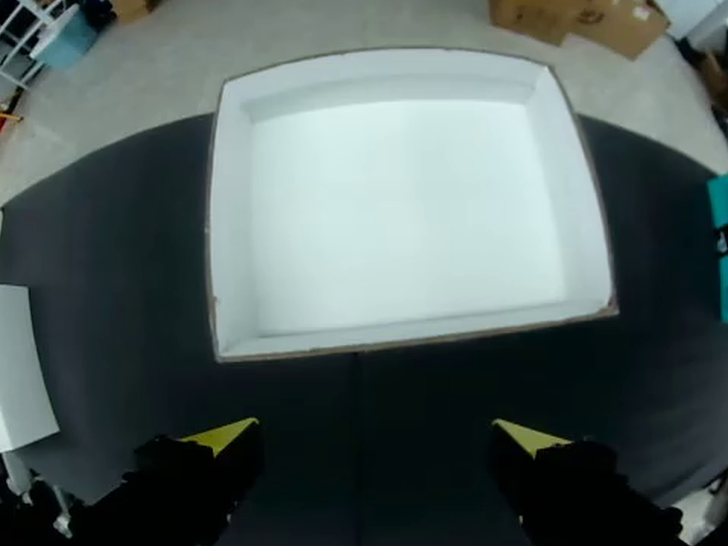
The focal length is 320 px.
<question>Length of the straight line joining the spot at [113, 201] and the spot at [557, 349], in millimetres?</question>
<answer>Somewhere around 670 mm.</answer>
<question>Guess how far the spot at [304, 189] is from the lens. (in millimetres)</question>
<answer>That's 366 mm.</answer>
<question>how far away is the spot at [557, 349] from the camera in this shot
(in millimetres)</question>
<answer>The depth is 333 mm.</answer>
<question>Please verify whether the lens is less than 200 mm from the spot at [242, 166]. Yes or no?</question>
<answer>no</answer>
<question>Where along the depth axis is the spot at [167, 387], counting from the camera, in millimetres?</question>
<answer>About 351 mm from the camera.</answer>
